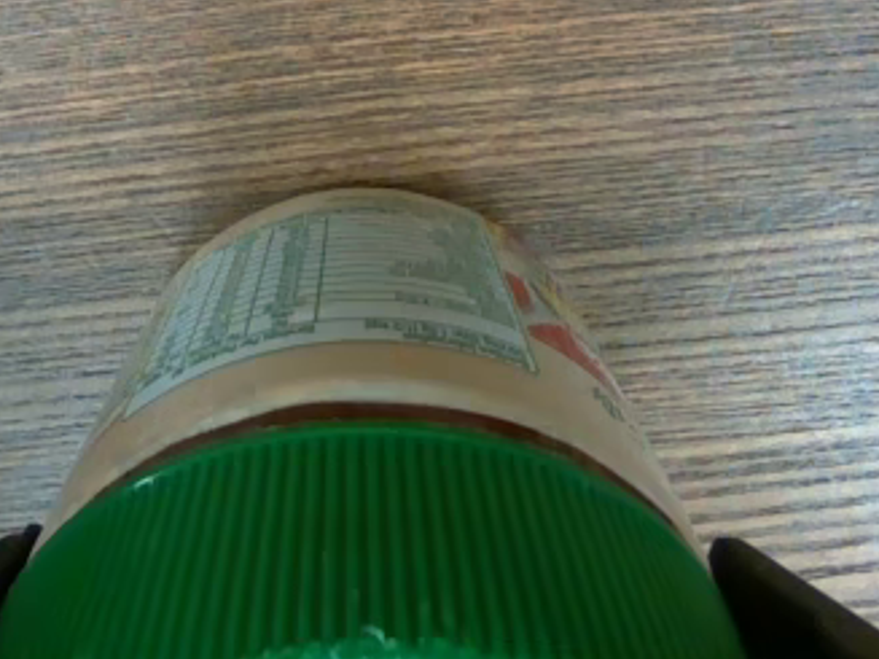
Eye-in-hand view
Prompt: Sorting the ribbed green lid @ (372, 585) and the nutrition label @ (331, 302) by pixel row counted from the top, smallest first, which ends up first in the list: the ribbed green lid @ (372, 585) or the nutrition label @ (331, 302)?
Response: The nutrition label

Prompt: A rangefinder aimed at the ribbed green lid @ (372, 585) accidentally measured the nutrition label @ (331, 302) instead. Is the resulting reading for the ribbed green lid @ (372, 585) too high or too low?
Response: Too high

